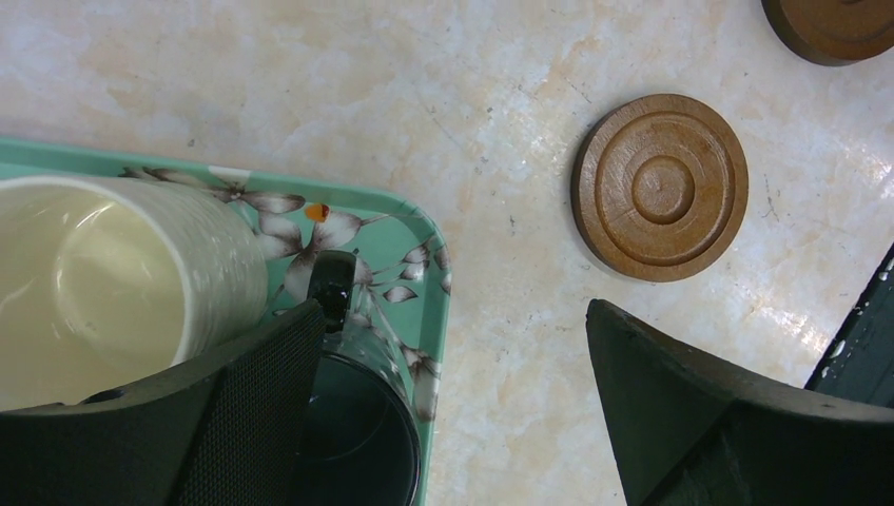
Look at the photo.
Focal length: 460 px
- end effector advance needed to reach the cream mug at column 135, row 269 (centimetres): 6.0
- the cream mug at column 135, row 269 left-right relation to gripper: left
